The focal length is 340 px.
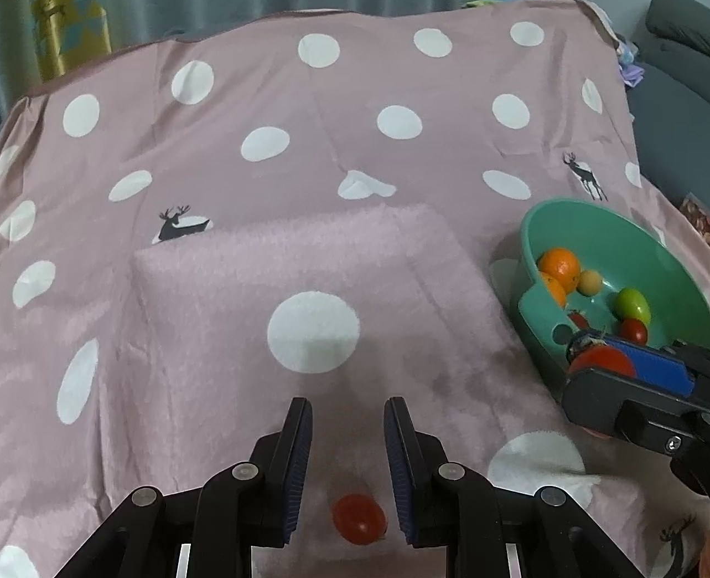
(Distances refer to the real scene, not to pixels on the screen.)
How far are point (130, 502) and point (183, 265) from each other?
0.236 m

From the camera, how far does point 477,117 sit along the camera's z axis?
0.485 meters

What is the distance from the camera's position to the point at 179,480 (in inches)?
6.49

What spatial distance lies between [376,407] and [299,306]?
0.100 meters

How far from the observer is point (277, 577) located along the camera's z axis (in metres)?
0.132

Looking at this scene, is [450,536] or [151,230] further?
[151,230]

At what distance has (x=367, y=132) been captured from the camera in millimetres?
462

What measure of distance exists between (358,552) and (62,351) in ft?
0.926

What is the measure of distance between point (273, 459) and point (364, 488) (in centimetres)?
11.6

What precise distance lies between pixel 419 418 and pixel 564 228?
0.217 m

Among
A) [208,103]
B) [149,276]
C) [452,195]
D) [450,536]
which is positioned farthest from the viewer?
[208,103]

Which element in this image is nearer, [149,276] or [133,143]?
[149,276]

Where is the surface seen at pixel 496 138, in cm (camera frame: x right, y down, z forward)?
(22.5, -24.5, 47.5)

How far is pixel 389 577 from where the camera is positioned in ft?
0.431

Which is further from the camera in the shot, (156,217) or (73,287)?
(156,217)

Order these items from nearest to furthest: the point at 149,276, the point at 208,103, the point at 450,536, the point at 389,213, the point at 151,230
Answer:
the point at 450,536 → the point at 149,276 → the point at 389,213 → the point at 151,230 → the point at 208,103

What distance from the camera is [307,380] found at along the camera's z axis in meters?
0.220

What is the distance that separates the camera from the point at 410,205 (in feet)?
1.006

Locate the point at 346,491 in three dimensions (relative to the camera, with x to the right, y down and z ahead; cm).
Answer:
(-0.4, 11.5, 17.0)

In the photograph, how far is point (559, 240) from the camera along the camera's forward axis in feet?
0.896

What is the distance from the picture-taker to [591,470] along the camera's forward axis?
14.4 centimetres

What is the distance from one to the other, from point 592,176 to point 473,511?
0.602 metres

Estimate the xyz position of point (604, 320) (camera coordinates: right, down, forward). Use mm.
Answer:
(238, 24, 262)
